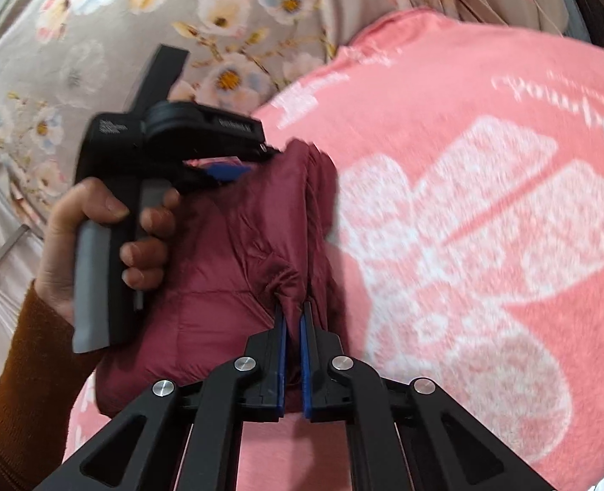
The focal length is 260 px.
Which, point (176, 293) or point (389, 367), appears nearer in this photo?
point (389, 367)

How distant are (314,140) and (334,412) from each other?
368 mm

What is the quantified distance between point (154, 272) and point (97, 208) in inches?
2.14

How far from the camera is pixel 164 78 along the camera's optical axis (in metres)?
0.139

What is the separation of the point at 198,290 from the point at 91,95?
2.559ft

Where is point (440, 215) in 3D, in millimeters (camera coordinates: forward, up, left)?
(160, 20, -94)

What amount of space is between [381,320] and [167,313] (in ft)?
0.410

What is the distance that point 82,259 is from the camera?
0.112 m

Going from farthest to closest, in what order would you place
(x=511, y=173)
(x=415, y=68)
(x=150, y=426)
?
(x=415, y=68) > (x=511, y=173) > (x=150, y=426)

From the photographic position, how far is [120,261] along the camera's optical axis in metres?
0.129

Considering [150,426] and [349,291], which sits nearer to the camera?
[150,426]

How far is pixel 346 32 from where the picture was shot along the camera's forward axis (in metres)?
0.581

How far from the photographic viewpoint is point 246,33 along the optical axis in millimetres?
547

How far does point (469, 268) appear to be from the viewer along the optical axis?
4.92 inches

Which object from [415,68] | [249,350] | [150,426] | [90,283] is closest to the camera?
[150,426]

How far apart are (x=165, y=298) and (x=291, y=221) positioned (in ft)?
0.301

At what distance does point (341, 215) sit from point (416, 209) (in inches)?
2.67

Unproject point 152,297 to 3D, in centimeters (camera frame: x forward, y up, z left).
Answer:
(15.0, -3.4, 9.7)

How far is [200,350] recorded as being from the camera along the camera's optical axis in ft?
0.384

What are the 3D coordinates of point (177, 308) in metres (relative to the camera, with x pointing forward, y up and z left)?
(0.138, -0.037, 0.072)

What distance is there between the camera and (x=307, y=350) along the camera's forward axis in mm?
89

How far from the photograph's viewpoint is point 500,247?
0.387 feet

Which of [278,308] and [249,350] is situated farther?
[278,308]
